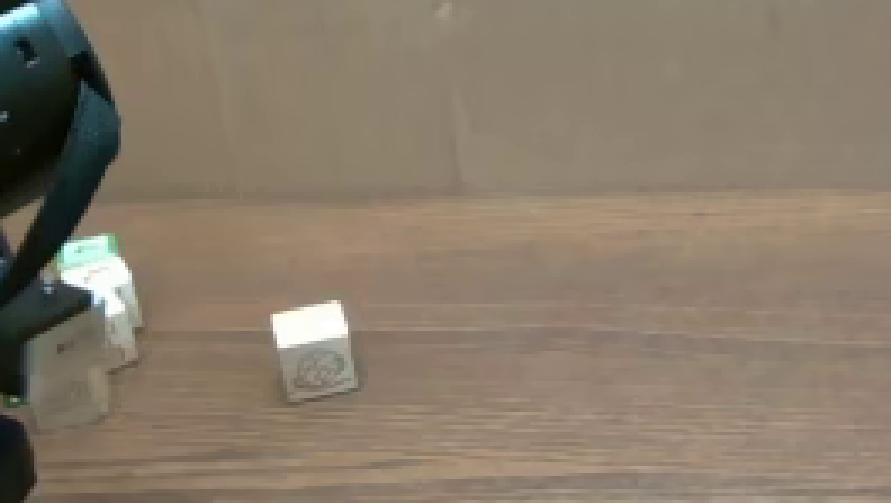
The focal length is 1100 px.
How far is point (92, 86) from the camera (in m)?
0.278
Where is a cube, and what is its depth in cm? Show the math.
Position in the image: (312, 339)
Edge pixels: (305, 310), (323, 392)
Span in the image = sqrt((323 - 305)^2 + (392 - 310)^2) = 84 px
True span: about 3.6 cm
Depth = focal length * true span / span in the image = 1100 * 3.6 / 84 = 47.1 cm
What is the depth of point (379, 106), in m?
0.646
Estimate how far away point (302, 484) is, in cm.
42.0
